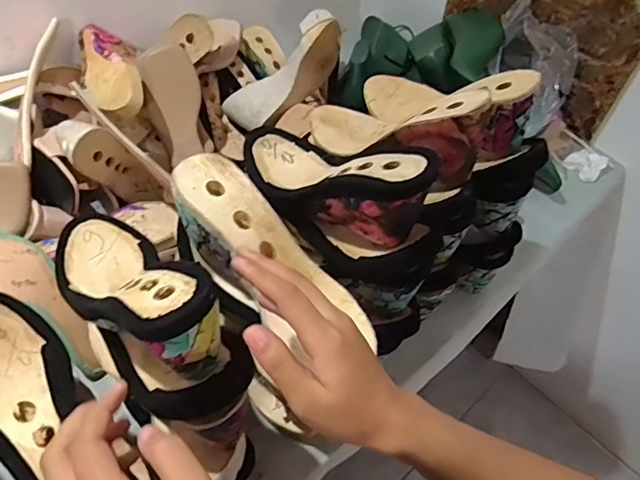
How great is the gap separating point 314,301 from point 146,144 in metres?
0.549

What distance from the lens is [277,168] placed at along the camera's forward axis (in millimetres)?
541

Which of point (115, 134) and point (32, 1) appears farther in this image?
point (32, 1)

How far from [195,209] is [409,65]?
0.665 m

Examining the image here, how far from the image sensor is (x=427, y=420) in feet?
1.068

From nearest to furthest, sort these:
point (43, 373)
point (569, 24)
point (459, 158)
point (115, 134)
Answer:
point (43, 373)
point (459, 158)
point (115, 134)
point (569, 24)

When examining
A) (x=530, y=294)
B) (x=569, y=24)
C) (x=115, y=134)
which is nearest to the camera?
(x=115, y=134)

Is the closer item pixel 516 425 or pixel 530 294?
pixel 530 294

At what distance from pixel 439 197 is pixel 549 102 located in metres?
0.403

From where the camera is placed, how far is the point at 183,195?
41.3 centimetres

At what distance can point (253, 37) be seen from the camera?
3.150 ft

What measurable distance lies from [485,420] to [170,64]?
115.4 cm

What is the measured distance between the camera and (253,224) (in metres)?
0.436

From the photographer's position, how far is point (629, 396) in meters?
1.116

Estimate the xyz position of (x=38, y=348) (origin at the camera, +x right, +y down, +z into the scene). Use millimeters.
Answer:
(-235, 91, 418)

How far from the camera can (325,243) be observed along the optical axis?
513 mm

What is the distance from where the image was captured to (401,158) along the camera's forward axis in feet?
1.406

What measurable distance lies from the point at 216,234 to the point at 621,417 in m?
1.186

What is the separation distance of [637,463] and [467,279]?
91.8 cm

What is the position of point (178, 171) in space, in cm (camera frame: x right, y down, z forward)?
(-11.9, -5.8, 42.3)

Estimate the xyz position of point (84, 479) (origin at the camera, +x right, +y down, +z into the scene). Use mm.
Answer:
(-113, 115, 241)

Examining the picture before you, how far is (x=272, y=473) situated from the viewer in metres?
0.550

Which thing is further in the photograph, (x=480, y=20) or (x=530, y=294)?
(x=530, y=294)
